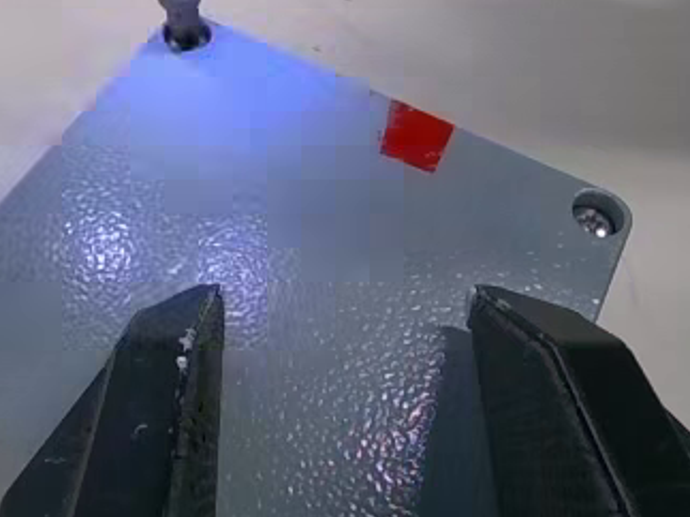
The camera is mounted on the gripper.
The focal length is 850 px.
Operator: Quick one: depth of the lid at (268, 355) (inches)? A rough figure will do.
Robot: ~4 inches.
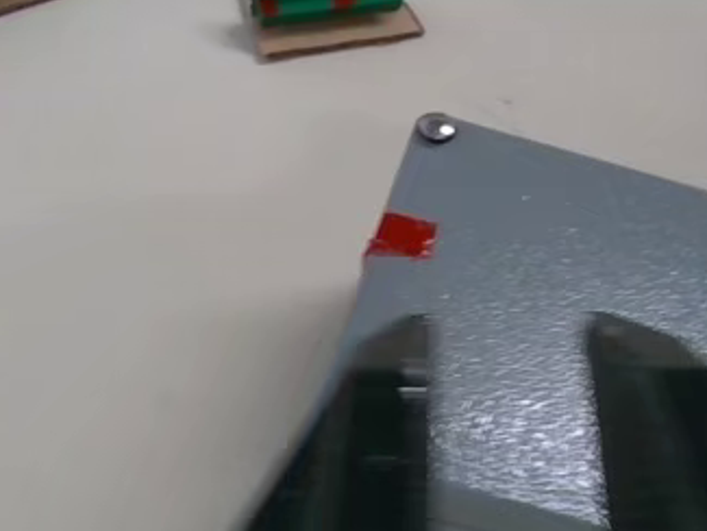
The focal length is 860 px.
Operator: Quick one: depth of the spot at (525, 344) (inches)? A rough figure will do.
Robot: ~5 inches.
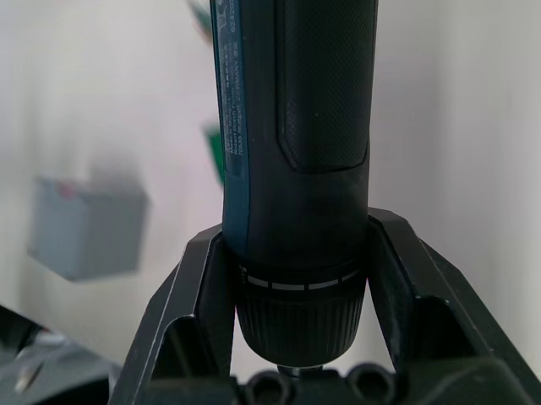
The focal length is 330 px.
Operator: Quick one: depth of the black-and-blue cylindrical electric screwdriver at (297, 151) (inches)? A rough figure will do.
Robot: ~3 inches.
